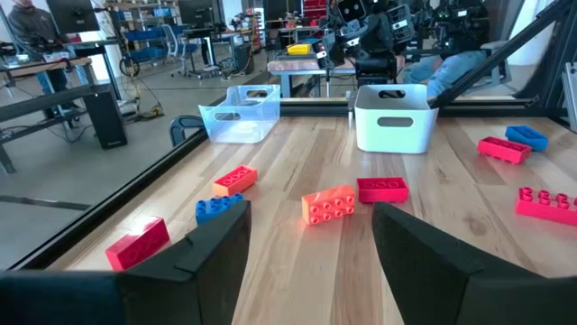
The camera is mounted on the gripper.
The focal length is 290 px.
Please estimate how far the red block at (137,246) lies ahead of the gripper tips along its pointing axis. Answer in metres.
0.17 metres
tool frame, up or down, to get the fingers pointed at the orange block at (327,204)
down
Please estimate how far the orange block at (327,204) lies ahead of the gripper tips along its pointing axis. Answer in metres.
0.22 metres
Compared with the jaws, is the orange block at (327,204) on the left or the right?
right
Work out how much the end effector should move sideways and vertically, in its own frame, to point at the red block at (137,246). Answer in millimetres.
left 176 millimetres; down 133 millimetres
